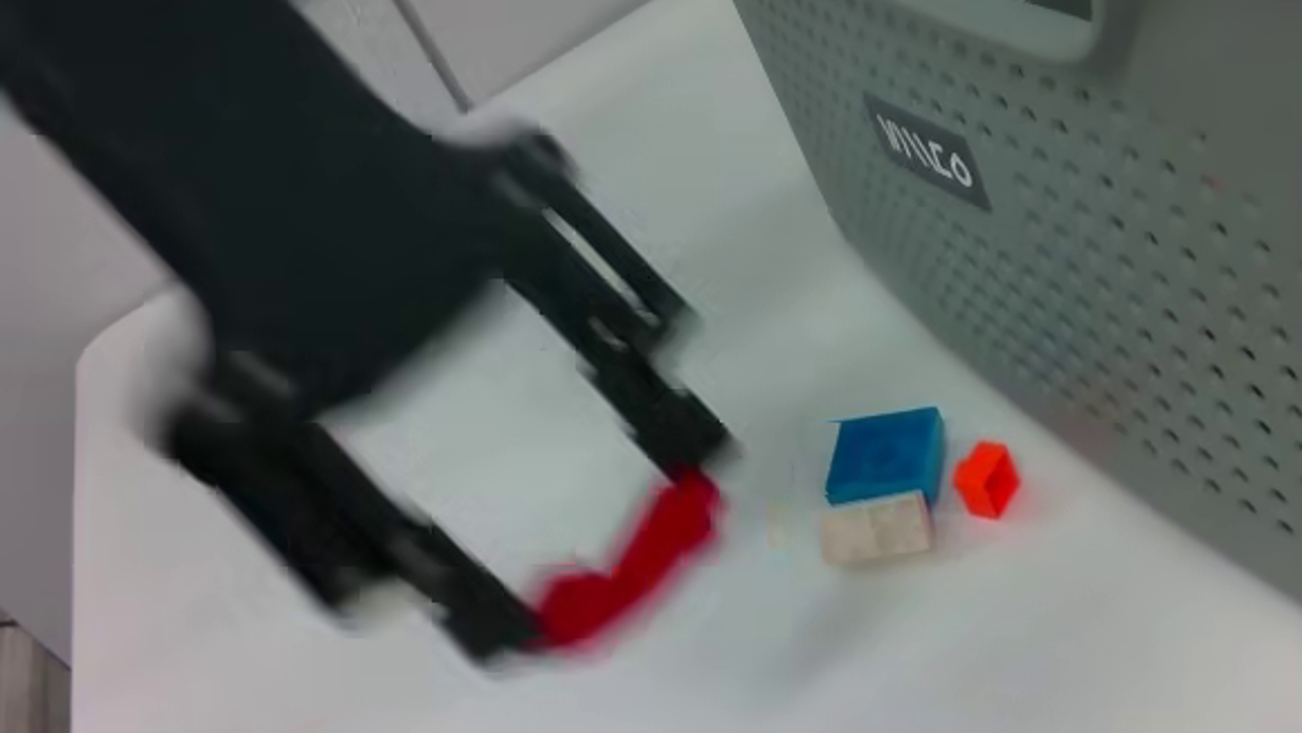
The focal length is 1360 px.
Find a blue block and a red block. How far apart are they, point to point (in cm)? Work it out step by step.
Blue block: at (891, 453), depth ≈ 40.6 cm
Red block: at (986, 477), depth ≈ 37.7 cm
Gap across the image ≈ 2.3 cm
Depth gap = 40.6 - 37.7 = 2.9 cm
Distance = sqrt(gap across the image^2 + depth gap^2) = sqrt(2.3^2 + 2.9^2) = 3.7 cm
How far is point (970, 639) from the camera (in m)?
0.359
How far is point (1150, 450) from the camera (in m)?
0.329
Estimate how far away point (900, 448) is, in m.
0.407
